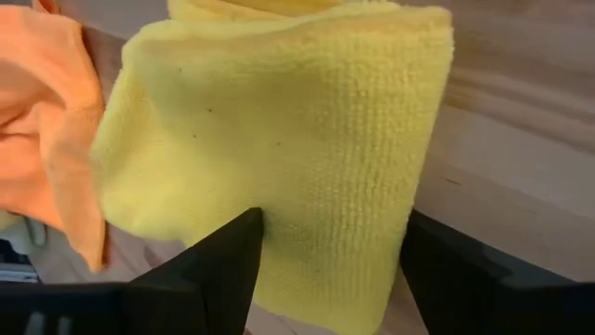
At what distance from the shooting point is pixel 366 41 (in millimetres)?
74

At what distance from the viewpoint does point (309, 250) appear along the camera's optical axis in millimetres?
105

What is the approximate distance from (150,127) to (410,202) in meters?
0.13

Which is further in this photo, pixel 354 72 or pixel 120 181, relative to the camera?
pixel 120 181

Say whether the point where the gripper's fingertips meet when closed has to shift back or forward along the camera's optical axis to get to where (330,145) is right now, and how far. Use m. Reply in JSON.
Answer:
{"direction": "back", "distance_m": 0.020}

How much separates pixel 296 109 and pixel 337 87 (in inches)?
0.63

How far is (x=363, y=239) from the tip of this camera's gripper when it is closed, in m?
0.02

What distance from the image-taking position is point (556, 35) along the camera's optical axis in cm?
7.5

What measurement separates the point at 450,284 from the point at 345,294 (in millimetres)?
43

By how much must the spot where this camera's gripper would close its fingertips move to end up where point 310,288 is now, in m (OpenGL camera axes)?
(-0.008, -0.026, -0.003)

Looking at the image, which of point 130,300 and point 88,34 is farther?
point 88,34

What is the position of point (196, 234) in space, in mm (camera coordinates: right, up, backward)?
(-49, -30, -139)

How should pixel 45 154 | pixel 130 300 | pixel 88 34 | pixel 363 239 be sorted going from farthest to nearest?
pixel 45 154 → pixel 88 34 → pixel 363 239 → pixel 130 300

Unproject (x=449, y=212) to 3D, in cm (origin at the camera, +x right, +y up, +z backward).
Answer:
(4.7, -1.4, -9.6)

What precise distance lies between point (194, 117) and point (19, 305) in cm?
9.4

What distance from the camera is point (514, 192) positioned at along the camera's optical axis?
85mm

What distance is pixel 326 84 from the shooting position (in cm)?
8.1

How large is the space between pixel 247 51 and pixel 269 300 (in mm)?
96

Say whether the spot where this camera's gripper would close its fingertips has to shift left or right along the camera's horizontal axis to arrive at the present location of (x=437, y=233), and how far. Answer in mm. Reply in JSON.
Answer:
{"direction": "right", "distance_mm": 26}

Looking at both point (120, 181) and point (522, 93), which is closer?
point (522, 93)

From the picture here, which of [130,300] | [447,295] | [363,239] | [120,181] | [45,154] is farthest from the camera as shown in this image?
[45,154]

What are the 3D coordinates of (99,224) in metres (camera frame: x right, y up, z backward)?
(-0.184, -0.050, -0.270)

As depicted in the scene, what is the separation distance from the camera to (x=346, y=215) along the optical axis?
0.09 meters

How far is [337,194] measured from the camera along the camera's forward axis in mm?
93

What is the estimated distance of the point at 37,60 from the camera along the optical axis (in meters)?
0.24

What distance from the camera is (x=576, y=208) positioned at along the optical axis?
0.255 ft

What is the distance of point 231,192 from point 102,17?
0.606 feet
